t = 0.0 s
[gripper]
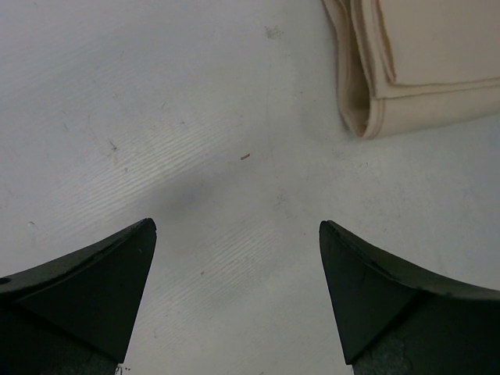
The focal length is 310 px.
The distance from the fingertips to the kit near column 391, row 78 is 215 mm.
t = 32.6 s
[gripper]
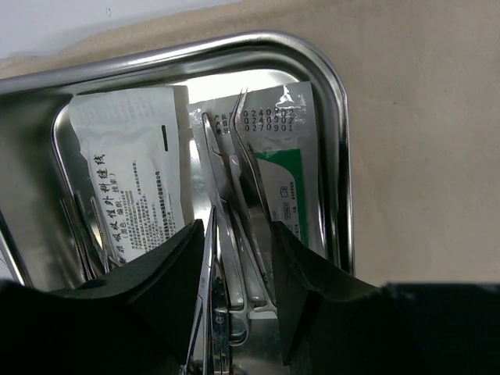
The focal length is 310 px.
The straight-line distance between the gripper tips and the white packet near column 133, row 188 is 60 mm.
